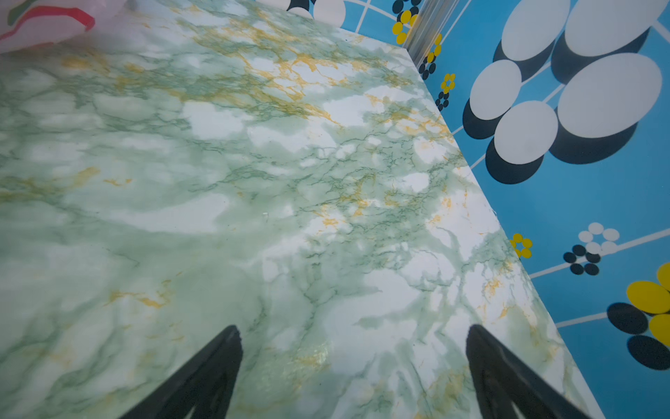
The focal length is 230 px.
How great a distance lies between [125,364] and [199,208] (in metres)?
0.09

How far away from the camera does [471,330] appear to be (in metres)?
0.09

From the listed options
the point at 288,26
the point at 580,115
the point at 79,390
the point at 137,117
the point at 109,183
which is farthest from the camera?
the point at 288,26

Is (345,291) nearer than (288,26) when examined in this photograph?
Yes

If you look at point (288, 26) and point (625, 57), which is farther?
point (288, 26)

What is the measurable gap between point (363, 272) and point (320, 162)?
0.10 metres

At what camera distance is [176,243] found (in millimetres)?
150

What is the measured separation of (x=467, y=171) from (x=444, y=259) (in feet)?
0.47

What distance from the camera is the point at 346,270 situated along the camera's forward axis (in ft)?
0.61

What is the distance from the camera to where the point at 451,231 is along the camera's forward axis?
0.25 meters

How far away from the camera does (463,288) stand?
0.22 meters

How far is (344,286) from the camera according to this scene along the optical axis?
0.585 ft

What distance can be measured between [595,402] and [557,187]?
0.673 feet

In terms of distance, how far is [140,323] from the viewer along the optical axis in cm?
12.6

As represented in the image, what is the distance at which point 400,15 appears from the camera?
42.3 cm

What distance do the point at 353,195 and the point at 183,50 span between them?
215 mm

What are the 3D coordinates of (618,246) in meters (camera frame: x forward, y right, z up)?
(0.243, 0.275, -0.043)

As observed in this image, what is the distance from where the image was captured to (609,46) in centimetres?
24.5

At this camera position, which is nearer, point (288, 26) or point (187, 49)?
point (187, 49)

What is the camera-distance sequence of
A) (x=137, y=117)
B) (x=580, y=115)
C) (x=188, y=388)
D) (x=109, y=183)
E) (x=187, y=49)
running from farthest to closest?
(x=580, y=115) → (x=187, y=49) → (x=137, y=117) → (x=109, y=183) → (x=188, y=388)

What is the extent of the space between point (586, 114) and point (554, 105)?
3.5 centimetres

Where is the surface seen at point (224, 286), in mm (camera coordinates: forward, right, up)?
(149, -82, -50)

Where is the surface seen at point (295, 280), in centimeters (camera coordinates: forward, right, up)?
(16.7, -4.1, -5.2)
